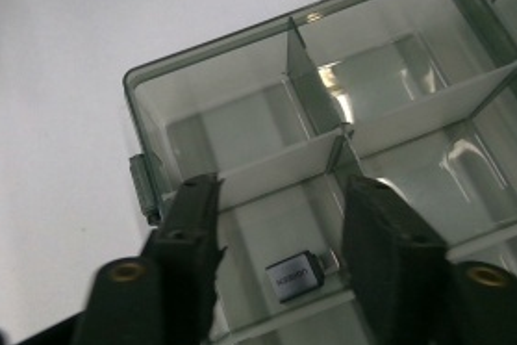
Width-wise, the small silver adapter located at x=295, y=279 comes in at 1.9 cm.
